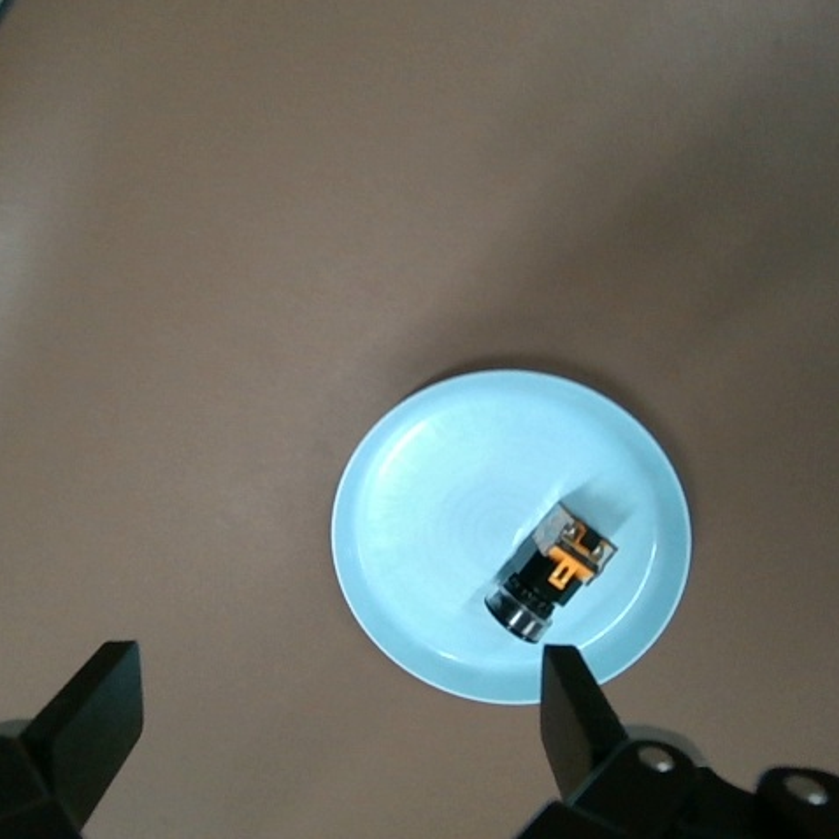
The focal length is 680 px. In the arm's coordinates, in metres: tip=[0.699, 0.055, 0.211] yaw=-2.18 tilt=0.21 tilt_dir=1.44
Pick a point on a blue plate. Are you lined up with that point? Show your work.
Blue plate: pixel (458, 471)
Going straight down, the gripper lands at: (436, 471)
Error right in the image ≈ 0.012 m
Error up in the image ≈ 0.000 m
Image right, in the arm's axes = (cos(yaw), sin(yaw)) = (cos(-2.18), sin(-2.18)) = (-0.572, -0.820)
Image up, in the arm's axes = (-sin(yaw), cos(yaw)) = (0.820, -0.572)
Move = error right × image right + error up × image up = 0.012 × (-0.572, -0.820) + 0.000 × (0.820, -0.572) = (-0.007, -0.010) m
Target = tip + move = (0.699, 0.055) + (-0.007, -0.010) = (0.692, 0.045) m
Length of the move = √((-0.007)² + (-0.010)²) = 0.012 m
Lined up (within 0.02 m)? 0.012 < 0.02, so yes
